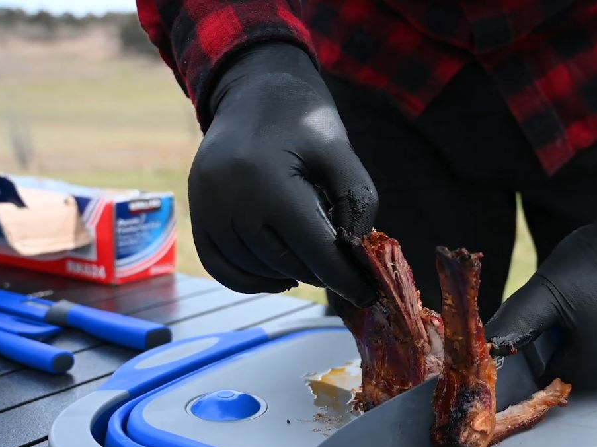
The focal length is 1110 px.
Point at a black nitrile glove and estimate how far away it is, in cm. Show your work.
Pixel: (279, 179)
Edge pixels: (260, 44), (293, 286)
Span in the image = sqrt((293 - 260)^2 + (286 - 44)^2) = 244 px
Physical span ≈ 15.7 cm
Depth = focal length * physical span / span in the image = 1110 * 15.7 / 244 = 71.4 cm
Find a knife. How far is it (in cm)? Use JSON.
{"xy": [410, 422], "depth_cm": 70.3}
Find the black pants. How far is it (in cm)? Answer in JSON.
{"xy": [483, 190], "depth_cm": 100.4}
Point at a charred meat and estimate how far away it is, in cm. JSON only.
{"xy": [475, 372], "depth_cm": 70.4}
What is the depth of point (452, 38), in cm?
90.2
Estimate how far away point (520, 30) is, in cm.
87.9
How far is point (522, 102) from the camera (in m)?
0.921
